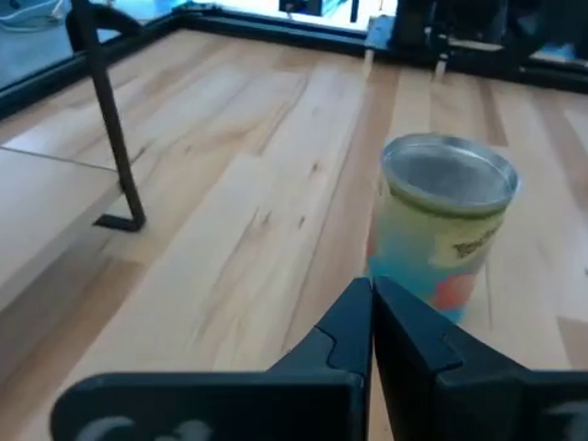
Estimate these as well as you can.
**Question:** I need to know: is the surface at 118,304 nearer the camera than the surface at 521,206 is? (Y/N)
**Answer:** Y

**Question:** Please report the distance between the lens and the surface at 545,222. A rough figure will do.
**Answer:** 315 mm

**Question:** Is it the surface at 402,79 or the surface at 158,380 that's farther from the camera?
**Answer:** The surface at 402,79

**Question:** Let me know the depth of the surface at 550,301. A rough figure will do.
**Answer:** 251 mm

**Question:** Based on this photo, what's the distance between the surface at 158,380 and the surface at 402,79? A rough figure will do.
**Answer:** 576 mm

**Question:** Less than 600 mm between the lens and the surface at 32,218? (Y/N)
**Answer:** Y

